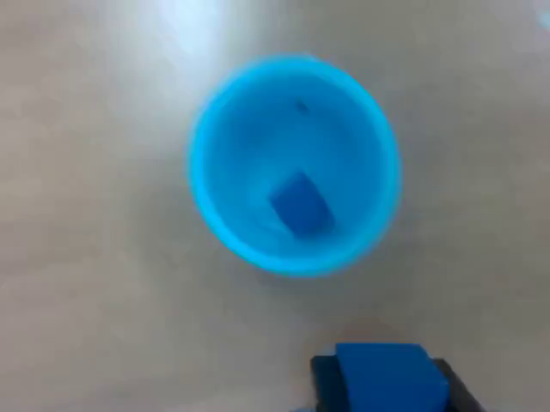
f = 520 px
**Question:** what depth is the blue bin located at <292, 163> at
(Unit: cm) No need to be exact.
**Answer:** 32 cm

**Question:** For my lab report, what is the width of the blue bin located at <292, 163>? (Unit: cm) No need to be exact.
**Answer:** 10 cm

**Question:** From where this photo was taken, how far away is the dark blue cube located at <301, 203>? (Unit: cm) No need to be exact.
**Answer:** 29 cm

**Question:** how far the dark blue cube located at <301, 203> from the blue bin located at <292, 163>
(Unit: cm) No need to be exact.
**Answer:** 4 cm

